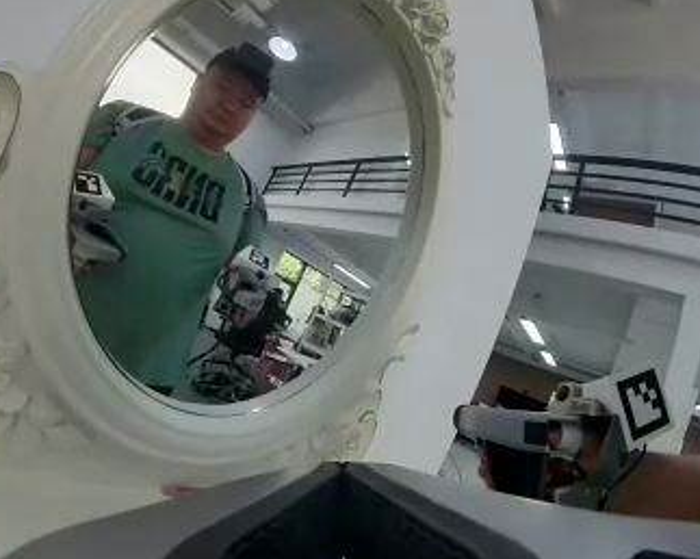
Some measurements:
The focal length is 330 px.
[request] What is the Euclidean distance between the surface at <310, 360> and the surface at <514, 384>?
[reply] 6631 millimetres or so.
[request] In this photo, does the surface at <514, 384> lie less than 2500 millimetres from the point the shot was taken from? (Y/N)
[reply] N
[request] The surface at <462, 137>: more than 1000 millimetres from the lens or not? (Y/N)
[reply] N
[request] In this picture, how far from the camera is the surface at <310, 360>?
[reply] It's 467 millimetres away.
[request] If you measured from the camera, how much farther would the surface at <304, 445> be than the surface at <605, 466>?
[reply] The surface at <304, 445> sits 250 millimetres further back.
